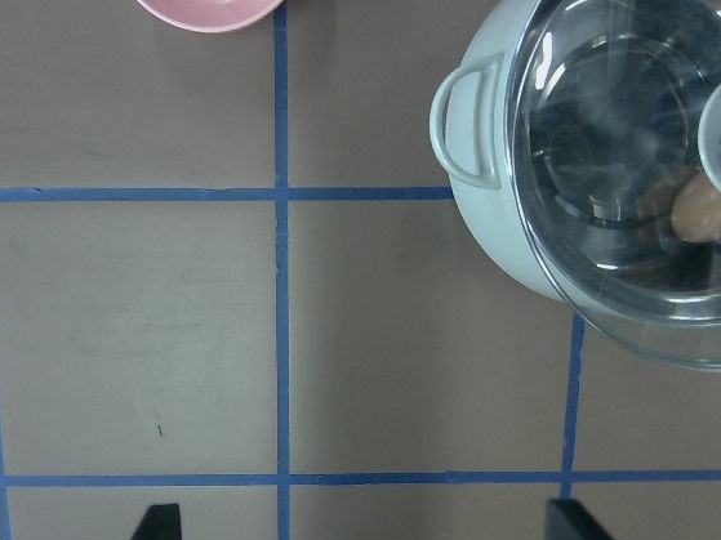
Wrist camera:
how much sideways and how much vertical for the gripper to target the pot located at (575, 117)
Answer in cm.
Answer: 17.2 cm to the right, then 15.8 cm up
distance gripper fingertips→the brown egg located at (697, 208) in cm?
Answer: 36.3 cm
how far ahead along the gripper direction is the pot located at (575, 117)
Answer in cm.
Answer: 27.3 cm
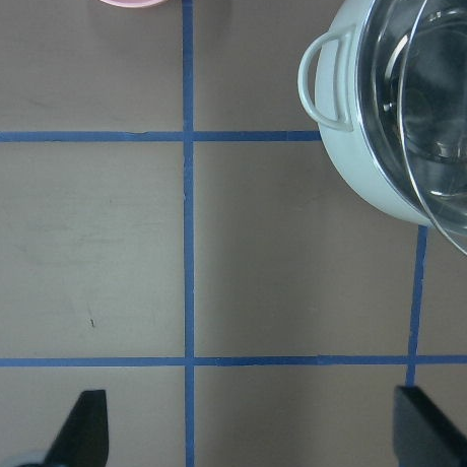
how much sideways and how much vertical for the gripper to target the pot located at (424, 71)
Answer in cm.
Answer: 17.6 cm to the right, then 16.9 cm up
how far ahead along the gripper direction is the pot located at (424, 71)
Answer in cm.
Answer: 26.9 cm
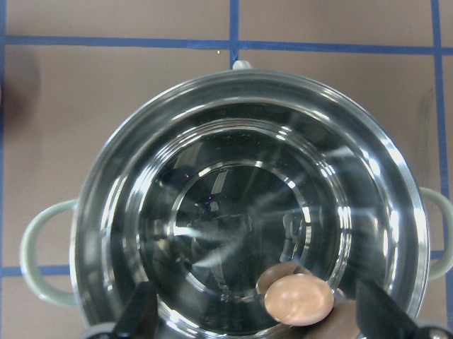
how much sideways and how much vertical for the gripper to target the brown egg located at (299, 299)
Answer in cm.
Answer: 4.5 cm to the right, then 5.7 cm down
how far ahead along the gripper direction is the pot located at (245, 171)
Answer in cm.
Answer: 14.9 cm
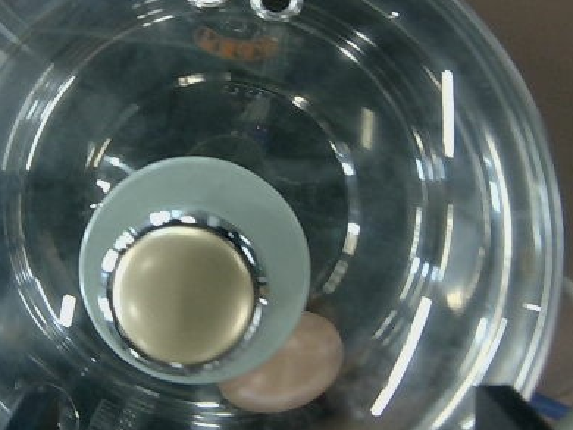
how much sideways and how much vertical for the gripper to target the tan lid knob located at (182, 283)
Answer in cm.
Answer: 1.9 cm to the left, then 2.5 cm up
how far ahead along the gripper direction is the brown egg located at (300, 372)
Answer in cm.
Answer: 13.2 cm
